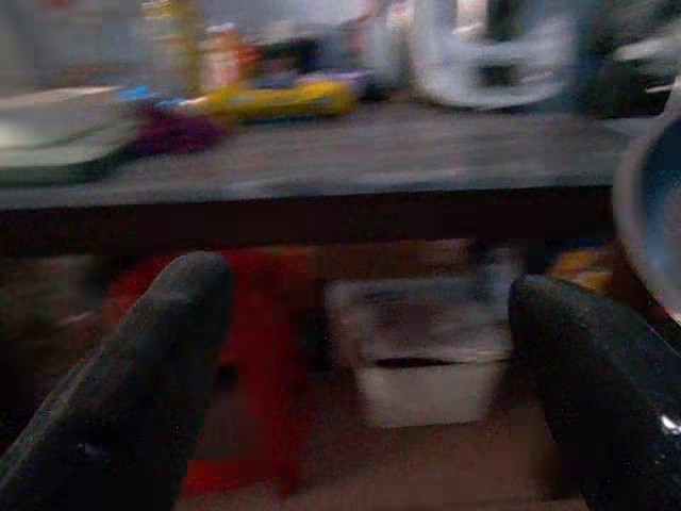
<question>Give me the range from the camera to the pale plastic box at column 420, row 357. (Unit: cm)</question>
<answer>roughly 88.3 centimeters</answer>
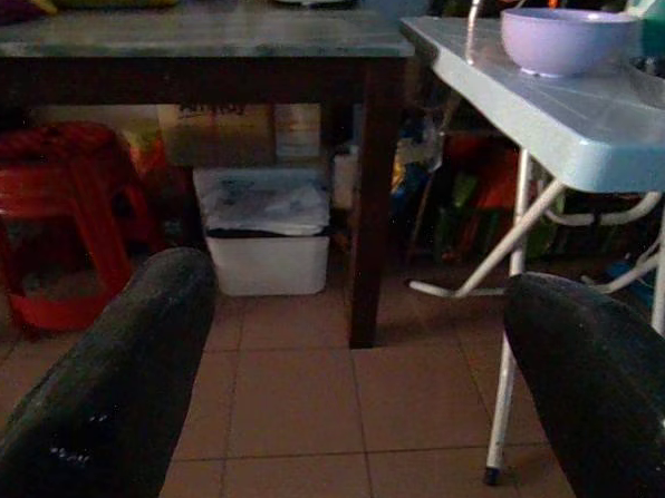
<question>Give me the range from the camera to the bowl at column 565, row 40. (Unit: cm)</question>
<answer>roughly 47.6 centimeters</answer>
